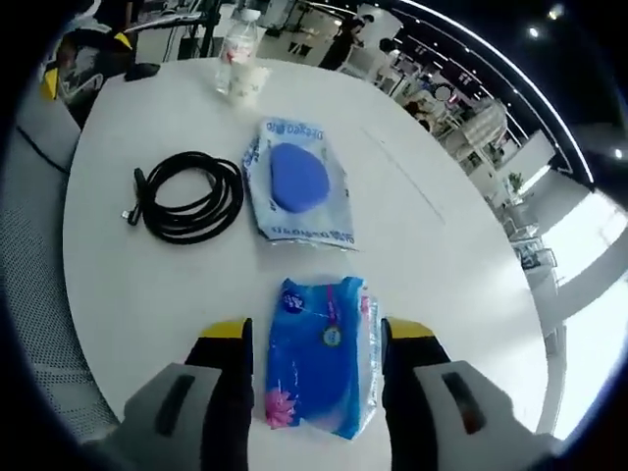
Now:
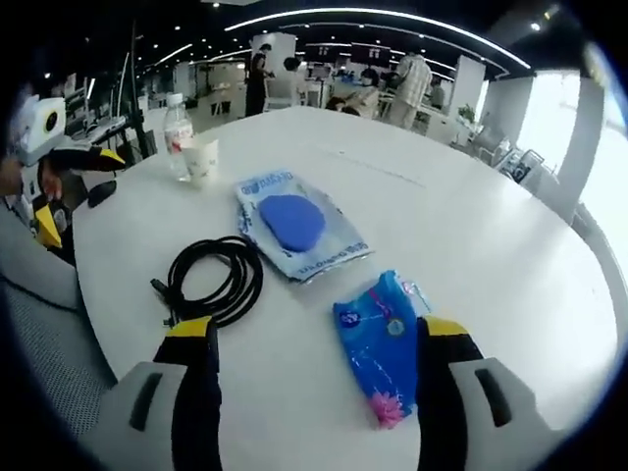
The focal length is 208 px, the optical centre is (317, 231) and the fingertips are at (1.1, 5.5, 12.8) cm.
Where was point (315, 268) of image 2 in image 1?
[289, 233]
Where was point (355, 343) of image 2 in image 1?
[284, 330]
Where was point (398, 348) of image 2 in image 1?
[322, 359]
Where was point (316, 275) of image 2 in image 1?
[284, 241]
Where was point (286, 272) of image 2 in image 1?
[259, 222]
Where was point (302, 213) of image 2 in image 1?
[311, 176]
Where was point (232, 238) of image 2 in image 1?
[228, 163]
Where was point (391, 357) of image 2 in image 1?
[311, 361]
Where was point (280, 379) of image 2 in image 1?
[197, 322]
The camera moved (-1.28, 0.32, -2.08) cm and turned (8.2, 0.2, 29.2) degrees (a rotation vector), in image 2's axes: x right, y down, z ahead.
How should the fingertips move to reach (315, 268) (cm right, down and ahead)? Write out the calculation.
In image 1: (289, 233)
Lens distortion: small
Without the rotation = (289, 233) rotated by (-8.2, -0.2, -29.2) degrees = (300, 276)
Shift in x = 300 - 315 = -15 px
Pixels from centre = 300 - 317 = -17 px
Depth = (focal length * move right - pixels from centre * move ahead) / shift = (208 * (-1.28) - (-17) * (-2.08)) / (-15) = (-266.24 - 35.36) / (-15) = -301.6 / (-15) = 20.1 cm
Right of the camera = (x - centre x) * depth / focal length = (315 - 317) * 20.1 / 208 = -0.2 cm
Down from the camera = (y - centre y) * depth / focal length = (268 - 231) * 20.1 / 208 = 3.6 cm
Offset = (right, down, depth) - fingertips = (-0.2, 3.6, 20.1) - (1.1, 5.5, 12.8) = (-1.3, -1.9, 7.3) cm
Would the fingertips close on that exact spot? no
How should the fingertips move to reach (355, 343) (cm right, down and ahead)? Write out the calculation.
In image 1: (284, 330)
Lens distortion: too large to triangulate
Depth by eye: about 15.5 cm
Right of the camera: about 3.2 cm
Down from the camera: about 9.5 cm
Offset = (right, down, depth) - fingertips = (3.2, 9.5, 15.5) - (1.1, 5.5, 12.8) = (2.1, 4.0, 2.7) cm
Would the fingertips close on that exact spot? no
